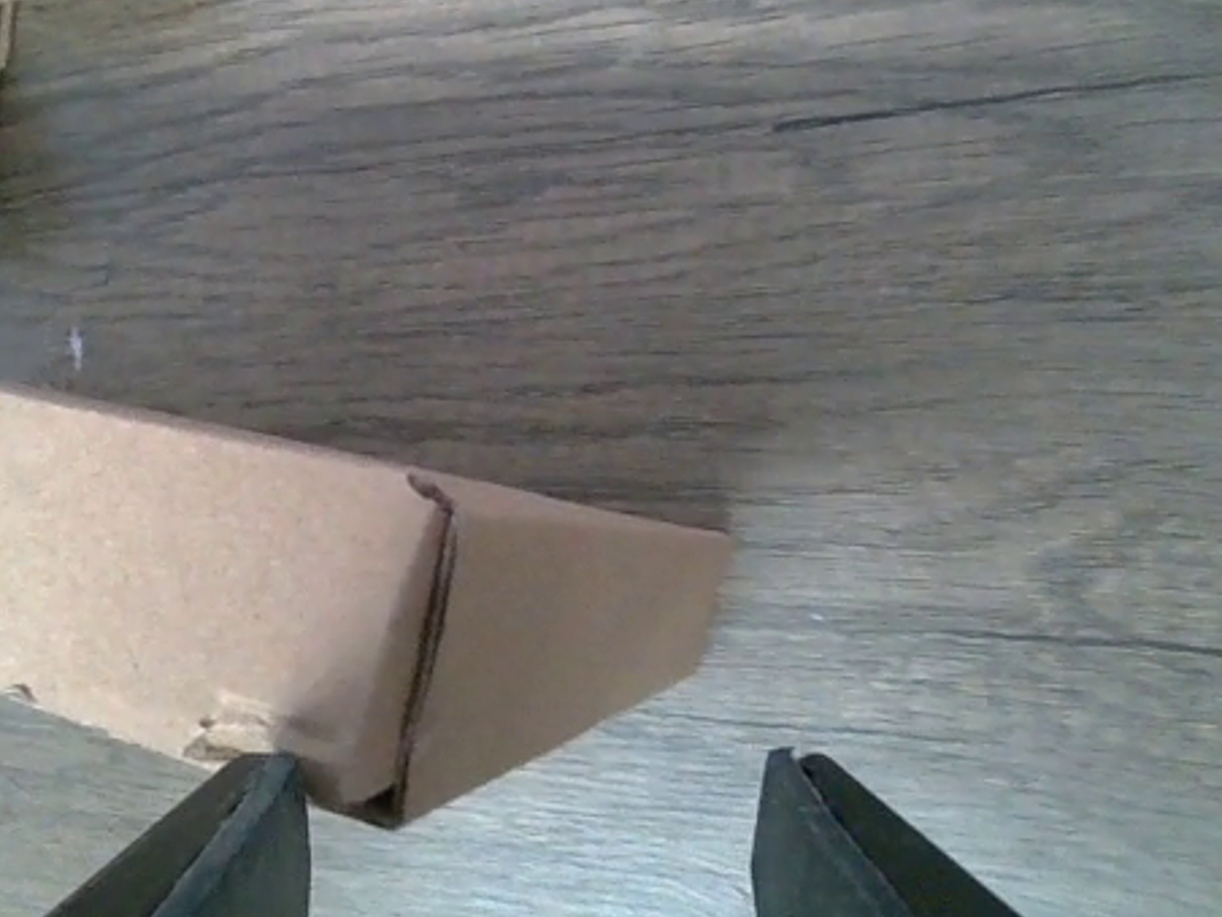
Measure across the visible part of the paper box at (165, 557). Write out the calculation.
Real size ≈ 3.1 cm
Endpoints: (127, 739), (193, 427)
Size in pixels = √((193 - 127)² + (739 - 427)²) = 319 px
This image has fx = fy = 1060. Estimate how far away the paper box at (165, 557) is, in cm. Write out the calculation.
Distance from the camera = focal length × real size / size in pixels = 1060 × 3.1 / 319 = 10.3 cm
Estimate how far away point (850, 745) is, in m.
0.205
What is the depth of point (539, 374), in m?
0.235
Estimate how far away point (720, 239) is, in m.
0.222
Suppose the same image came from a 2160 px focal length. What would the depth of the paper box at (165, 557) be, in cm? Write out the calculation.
Distance from the camera = focal length × real size / size in pixels = 2160 × 3.1 / 319 = 21.0 cm
